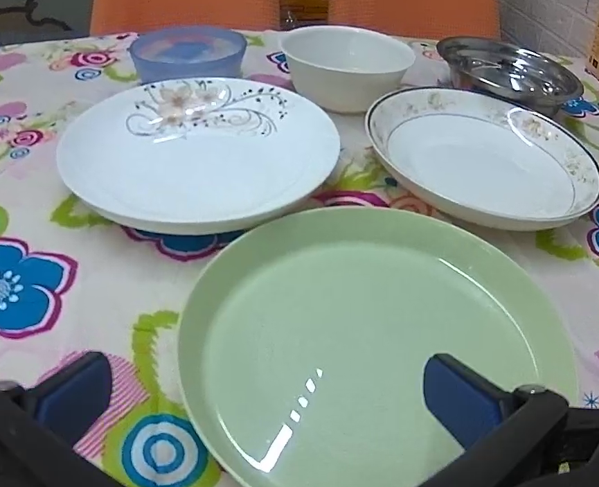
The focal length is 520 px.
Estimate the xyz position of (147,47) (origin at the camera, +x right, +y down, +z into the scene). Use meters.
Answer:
(-0.135, -0.174, 0.422)

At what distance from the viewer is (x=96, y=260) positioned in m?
0.267

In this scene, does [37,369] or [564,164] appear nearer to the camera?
[37,369]

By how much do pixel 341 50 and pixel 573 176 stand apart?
0.775 ft

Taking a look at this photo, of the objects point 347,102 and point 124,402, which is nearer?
point 124,402

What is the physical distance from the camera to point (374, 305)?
0.257 m

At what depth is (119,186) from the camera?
314 millimetres

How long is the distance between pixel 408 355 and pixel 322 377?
0.142ft

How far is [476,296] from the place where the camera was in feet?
0.876

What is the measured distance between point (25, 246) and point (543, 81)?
46.4cm

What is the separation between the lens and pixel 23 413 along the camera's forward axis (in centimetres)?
7.9

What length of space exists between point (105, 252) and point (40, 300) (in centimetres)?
4.8

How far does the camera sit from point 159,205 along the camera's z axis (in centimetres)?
30.4

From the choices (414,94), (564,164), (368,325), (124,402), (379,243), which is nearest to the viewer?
(124,402)

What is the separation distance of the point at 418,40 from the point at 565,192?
334 millimetres

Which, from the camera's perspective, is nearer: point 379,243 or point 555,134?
point 379,243

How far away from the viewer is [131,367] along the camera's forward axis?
0.216 meters

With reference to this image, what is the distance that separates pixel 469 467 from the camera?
0.232ft

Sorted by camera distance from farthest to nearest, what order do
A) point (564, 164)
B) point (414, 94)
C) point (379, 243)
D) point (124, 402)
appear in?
1. point (414, 94)
2. point (564, 164)
3. point (379, 243)
4. point (124, 402)

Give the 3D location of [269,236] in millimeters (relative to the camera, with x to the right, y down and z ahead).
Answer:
(-15, -4, 268)

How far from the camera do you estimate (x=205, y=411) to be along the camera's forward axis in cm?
19.7

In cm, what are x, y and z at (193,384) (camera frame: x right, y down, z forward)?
(-4.3, 5.8, 20.3)

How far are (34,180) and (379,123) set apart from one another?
9.67 inches
